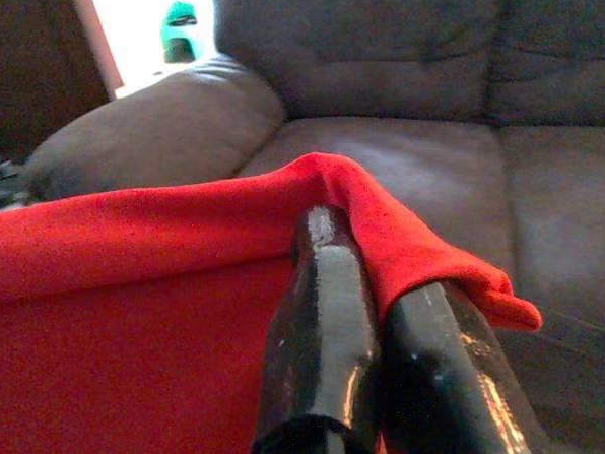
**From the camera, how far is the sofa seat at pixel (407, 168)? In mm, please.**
679

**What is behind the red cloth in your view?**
A dark sofa

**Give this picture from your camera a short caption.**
Gripper holding red fabric by a sofa

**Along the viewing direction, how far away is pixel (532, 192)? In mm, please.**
587

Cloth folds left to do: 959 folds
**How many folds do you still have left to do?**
I have 959 folds left to do.

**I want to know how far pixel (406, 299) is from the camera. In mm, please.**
61

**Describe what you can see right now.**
My dark gripper fingers are at a piece of red cloth, with a dark grey-brown sofa behind it and a bright area at the upper left.

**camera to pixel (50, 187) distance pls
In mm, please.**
577

